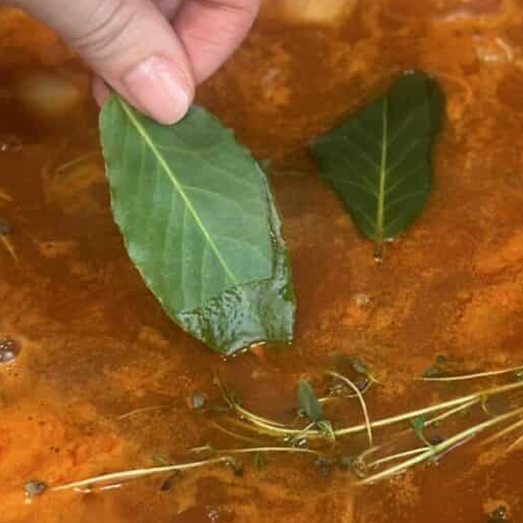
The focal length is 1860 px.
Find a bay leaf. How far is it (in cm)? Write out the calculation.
Position in the image: (198, 226)
Edges: (116, 96), (264, 340)
Apparent size = √((264 − 116)² + (340 − 96)²) = 285 px
Real size ≈ 6.8 cm
Depth = focal length × real size / apparent size = 1860 × 6.8 / 285 = 44.4 cm
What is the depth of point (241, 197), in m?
0.44
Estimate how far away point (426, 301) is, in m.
0.46
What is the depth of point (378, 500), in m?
0.43
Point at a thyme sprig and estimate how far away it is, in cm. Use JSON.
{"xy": [394, 434], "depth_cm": 43.6}
